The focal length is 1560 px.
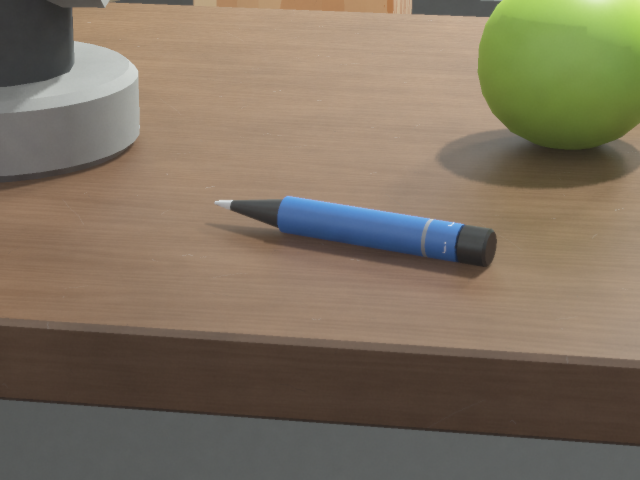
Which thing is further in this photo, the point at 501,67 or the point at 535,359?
the point at 501,67

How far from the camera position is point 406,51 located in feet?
2.970

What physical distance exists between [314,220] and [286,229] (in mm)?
14

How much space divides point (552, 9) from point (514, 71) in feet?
0.102

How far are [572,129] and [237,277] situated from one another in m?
0.201

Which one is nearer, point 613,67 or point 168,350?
point 168,350

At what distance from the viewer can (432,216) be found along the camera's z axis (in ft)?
2.036

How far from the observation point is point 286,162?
0.689 meters

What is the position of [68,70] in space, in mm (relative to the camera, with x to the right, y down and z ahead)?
(-112, -76, 696)

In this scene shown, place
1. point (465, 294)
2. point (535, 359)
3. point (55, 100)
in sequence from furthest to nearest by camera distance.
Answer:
point (55, 100)
point (465, 294)
point (535, 359)

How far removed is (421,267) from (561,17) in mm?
165

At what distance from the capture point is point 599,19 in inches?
26.43

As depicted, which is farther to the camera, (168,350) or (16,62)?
(16,62)

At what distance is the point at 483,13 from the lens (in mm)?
5002

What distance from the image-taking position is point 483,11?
16.515 feet

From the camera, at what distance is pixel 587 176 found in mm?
675

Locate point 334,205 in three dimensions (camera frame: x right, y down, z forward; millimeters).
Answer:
(5, -13, 587)

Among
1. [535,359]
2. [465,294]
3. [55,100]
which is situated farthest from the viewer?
[55,100]

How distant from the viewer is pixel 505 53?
684 millimetres

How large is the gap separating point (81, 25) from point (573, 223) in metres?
0.447

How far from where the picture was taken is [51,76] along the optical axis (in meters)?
0.684

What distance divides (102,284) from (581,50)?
9.63 inches

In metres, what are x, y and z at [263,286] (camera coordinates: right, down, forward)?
(-0.020, 0.016, 0.546)
